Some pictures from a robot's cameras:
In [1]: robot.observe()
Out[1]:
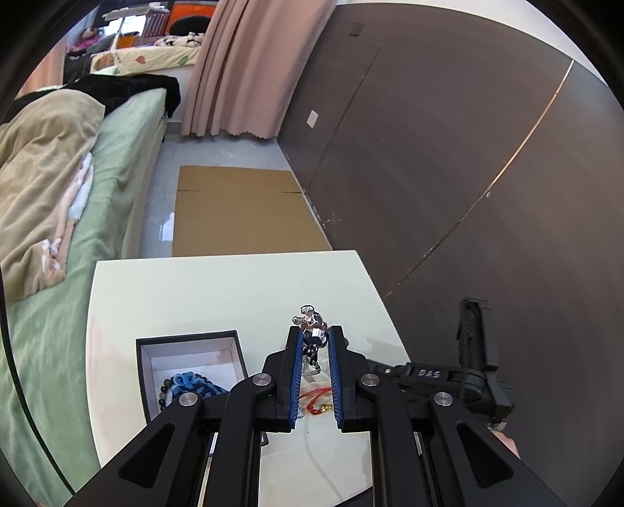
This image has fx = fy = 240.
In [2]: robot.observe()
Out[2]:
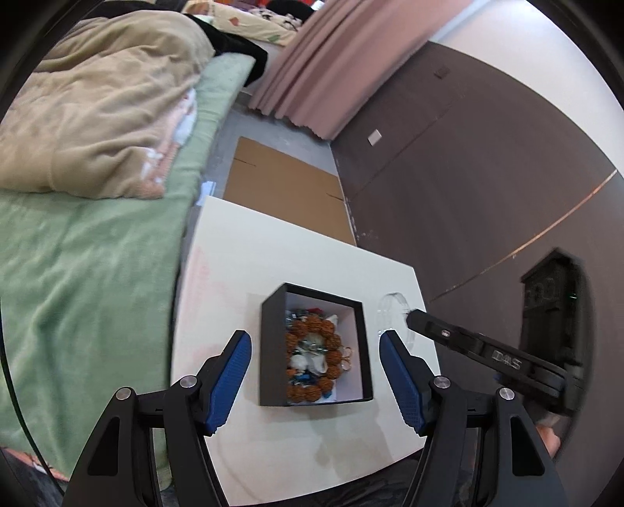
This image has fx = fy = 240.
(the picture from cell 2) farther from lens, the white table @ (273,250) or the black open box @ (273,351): The white table.
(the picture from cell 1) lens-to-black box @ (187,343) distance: 0.205 metres.
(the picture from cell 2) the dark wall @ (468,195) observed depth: 0.725 metres.
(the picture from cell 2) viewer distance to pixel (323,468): 0.200 metres.
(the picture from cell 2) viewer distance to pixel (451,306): 0.722 metres.
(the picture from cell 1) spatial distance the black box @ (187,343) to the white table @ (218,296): 0.096 metres.
